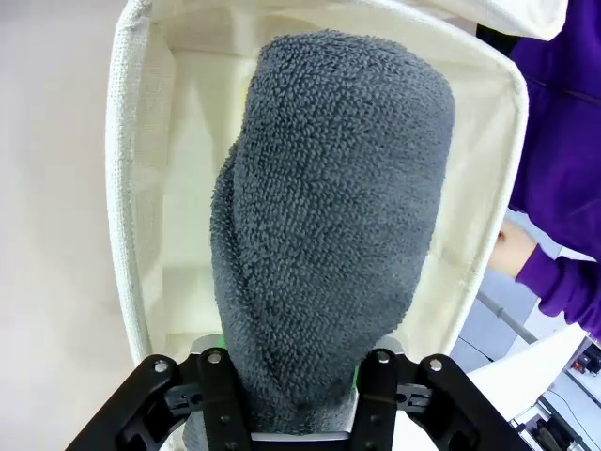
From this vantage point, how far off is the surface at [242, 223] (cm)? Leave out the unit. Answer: 10.0
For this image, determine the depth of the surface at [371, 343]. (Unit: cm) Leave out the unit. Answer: 10.8
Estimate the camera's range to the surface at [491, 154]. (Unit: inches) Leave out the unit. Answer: 7.8
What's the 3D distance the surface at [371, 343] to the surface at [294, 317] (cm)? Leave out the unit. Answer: 2.9
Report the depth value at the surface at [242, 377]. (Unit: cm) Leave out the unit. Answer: 9.9
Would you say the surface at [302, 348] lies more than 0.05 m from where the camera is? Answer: yes
